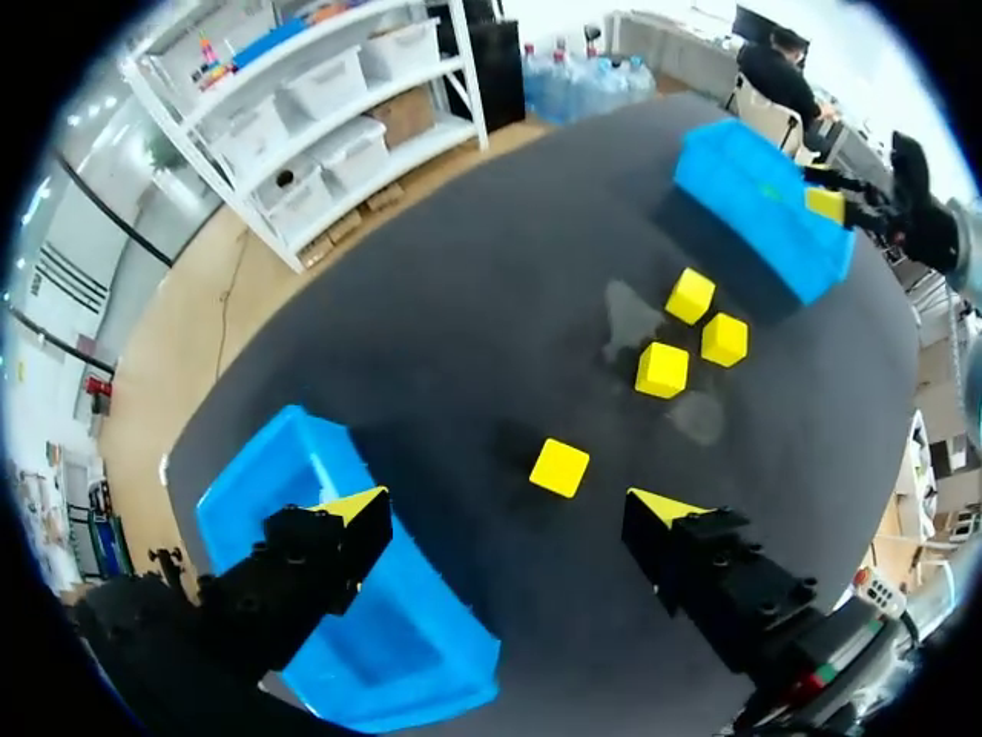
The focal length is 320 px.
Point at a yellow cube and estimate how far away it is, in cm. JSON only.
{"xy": [560, 467], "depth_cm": 19.6}
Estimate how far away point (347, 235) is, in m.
1.27
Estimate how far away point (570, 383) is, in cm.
24.2
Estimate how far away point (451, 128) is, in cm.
122.1
